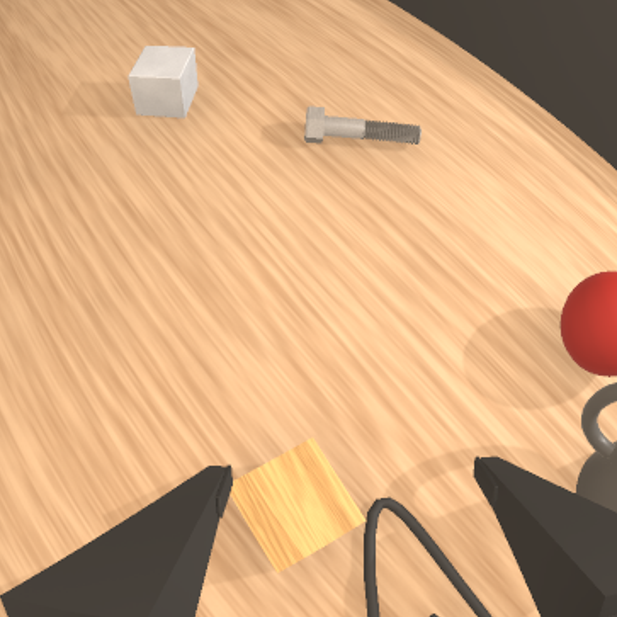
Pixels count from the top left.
Q: From the wrist cam's point of view, where is the block at pixel x=294, y=505 relative to the gripper's aim, horizontally and vertically (cm)?
A: 2.2 left and 4.3 down
Q: How far am I from the bolt at pixel x=356, y=128, measured at the fingertips (cm)?
A: 28.1
Q: Which is the shorter reach from the fingertips, the ball at pixel x=609, y=323 or the block at pixel x=164, y=80?
A: ball
Q: What planar move lines the claw up with the point at x=294, y=242, no forward motion (cm)?
A: 2.8 left and 6.7 up
Q: how much up/down does the arm need to go, in the gripper's own frame, to face the point at x=28, y=291 straight on
In cm, please.
A: 3.9 up
